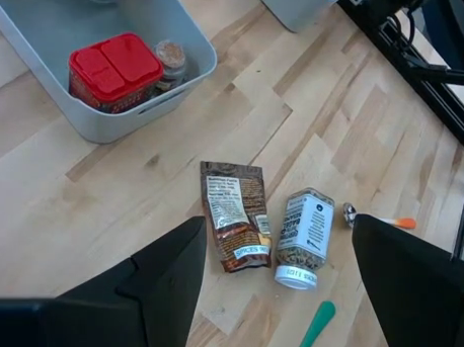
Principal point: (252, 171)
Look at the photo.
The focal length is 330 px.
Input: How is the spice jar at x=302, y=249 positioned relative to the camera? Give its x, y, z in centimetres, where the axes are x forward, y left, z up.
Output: 34.6, -5.3, -8.3
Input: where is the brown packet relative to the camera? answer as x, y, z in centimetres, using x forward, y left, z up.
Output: 37.5, 2.2, -1.2
